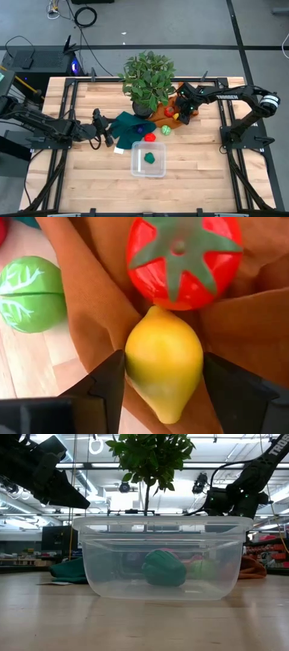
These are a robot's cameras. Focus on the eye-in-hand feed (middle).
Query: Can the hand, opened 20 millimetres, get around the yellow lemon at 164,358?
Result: No
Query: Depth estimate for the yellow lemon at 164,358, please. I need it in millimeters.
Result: As far as I can tell, the yellow lemon at 164,358 is 88 millimetres from the camera.
